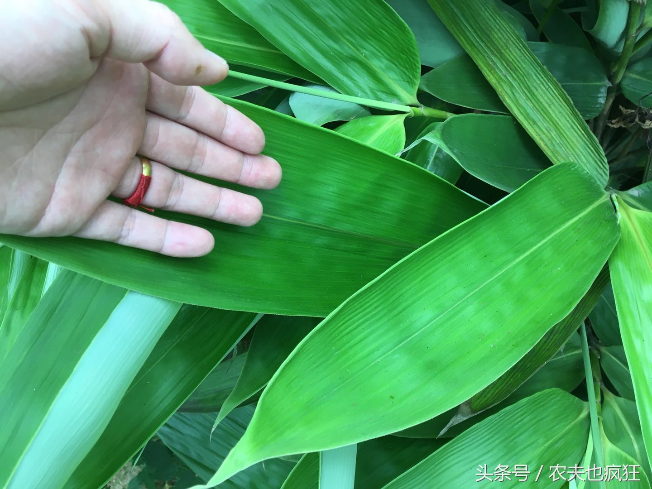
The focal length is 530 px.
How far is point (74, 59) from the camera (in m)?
0.209
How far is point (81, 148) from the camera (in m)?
0.235
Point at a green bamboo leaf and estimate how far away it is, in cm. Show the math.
Position in the image: (432, 320)
Edge pixels: (213, 480), (607, 199)
Apparent size = √((607 − 213)² + (480 − 199)²) = 484 px
Physical size ≈ 20.3 cm
Depth = focal length × physical size / apparent size = 530 × 20.3 / 484 = 22.2 cm
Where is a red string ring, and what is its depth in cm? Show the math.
Position in the image: (141, 186)
Edge pixels: (136, 207), (147, 159)
Apparent size = √((147 − 136)² + (207 − 159)²) = 49 px
Physical size ≈ 2.3 cm
Depth = focal length × physical size / apparent size = 530 × 2.3 / 49 = 24.9 cm
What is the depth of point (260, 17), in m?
0.292
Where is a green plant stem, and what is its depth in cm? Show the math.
Position in the image: (344, 98)
Edge pixels: (229, 75), (453, 114)
Apparent size = √((453 − 229)² + (114 − 75)²) = 227 px
Physical size ≈ 12.9 cm
Depth = focal length × physical size / apparent size = 530 × 12.9 / 227 = 30.1 cm
